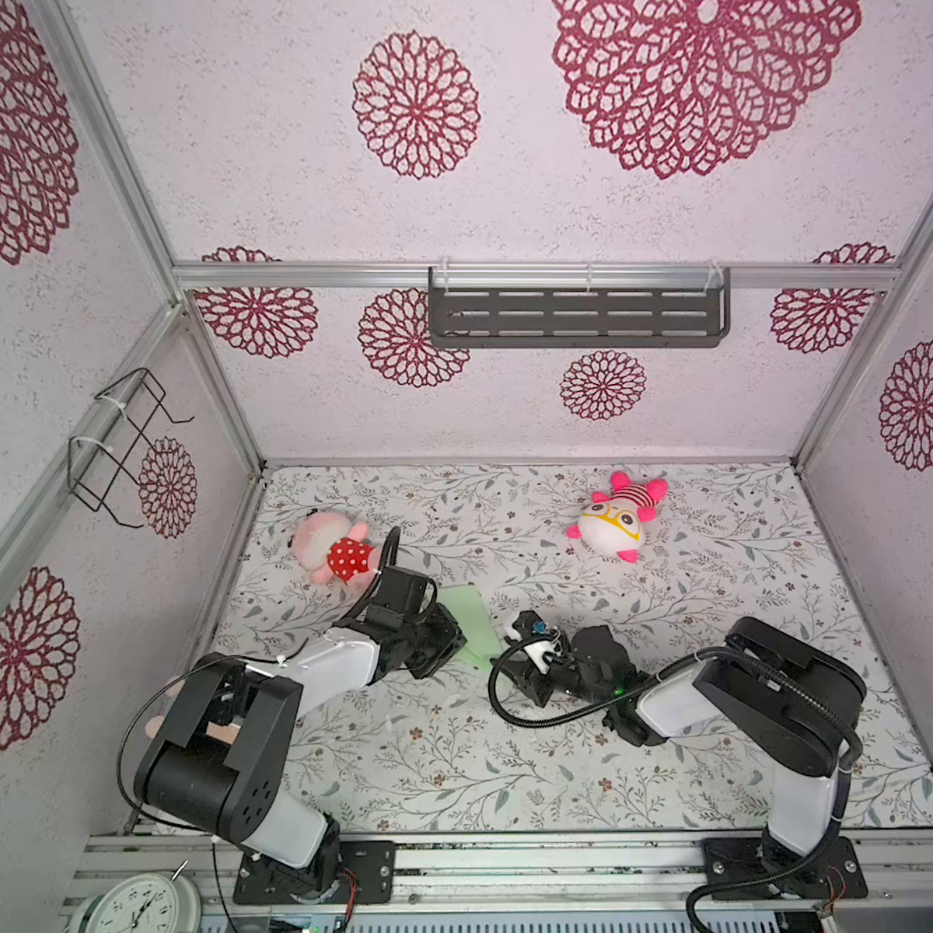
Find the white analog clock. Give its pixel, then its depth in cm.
(145, 901), 69.8 cm
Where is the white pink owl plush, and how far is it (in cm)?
(613, 523), 104.0 cm
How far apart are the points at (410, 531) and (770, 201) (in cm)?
81.4
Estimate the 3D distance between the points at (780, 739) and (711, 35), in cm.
82.8
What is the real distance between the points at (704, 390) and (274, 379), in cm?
84.7
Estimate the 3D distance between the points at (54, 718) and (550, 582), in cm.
73.5
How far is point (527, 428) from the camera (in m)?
1.234
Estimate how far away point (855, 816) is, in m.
0.804
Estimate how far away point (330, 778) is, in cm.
83.3
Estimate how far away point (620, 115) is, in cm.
79.0
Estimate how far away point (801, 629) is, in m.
0.988
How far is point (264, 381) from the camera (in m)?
1.126
